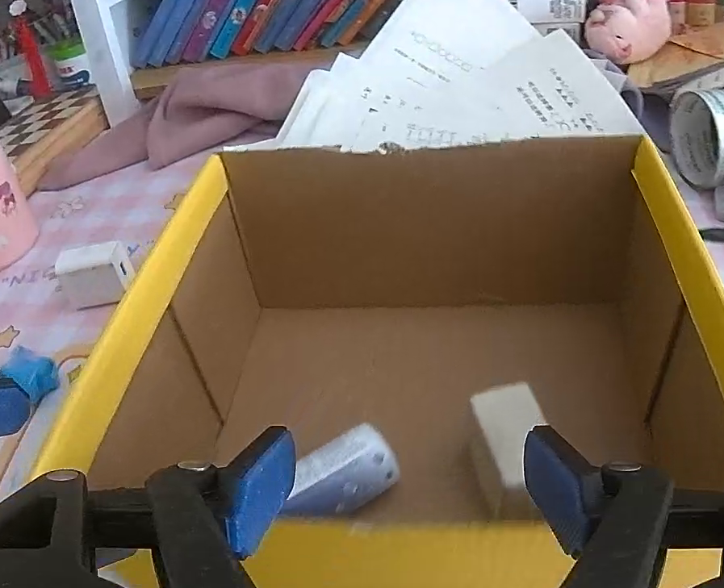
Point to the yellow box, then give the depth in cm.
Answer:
[701, 258], 20.8 cm

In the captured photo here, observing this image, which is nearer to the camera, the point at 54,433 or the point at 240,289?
the point at 54,433

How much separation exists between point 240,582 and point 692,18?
2.375 feet

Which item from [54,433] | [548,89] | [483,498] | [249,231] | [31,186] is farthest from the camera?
[31,186]

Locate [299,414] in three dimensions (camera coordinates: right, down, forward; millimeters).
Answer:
(-35, 67, 329)

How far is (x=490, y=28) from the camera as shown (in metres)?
0.55

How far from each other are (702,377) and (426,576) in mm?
132

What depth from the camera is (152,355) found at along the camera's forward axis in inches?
9.85

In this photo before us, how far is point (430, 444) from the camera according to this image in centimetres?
30.3

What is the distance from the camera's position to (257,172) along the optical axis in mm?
328

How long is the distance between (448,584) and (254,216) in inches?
9.54

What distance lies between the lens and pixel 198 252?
30.0 cm

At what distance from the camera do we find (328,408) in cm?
33.0

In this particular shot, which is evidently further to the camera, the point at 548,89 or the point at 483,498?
the point at 548,89

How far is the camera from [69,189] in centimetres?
59.1

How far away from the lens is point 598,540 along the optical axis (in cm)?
7.1

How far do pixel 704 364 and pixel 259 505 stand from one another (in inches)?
7.00

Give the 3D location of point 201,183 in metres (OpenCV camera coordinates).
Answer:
(-0.085, -0.058, 0.305)
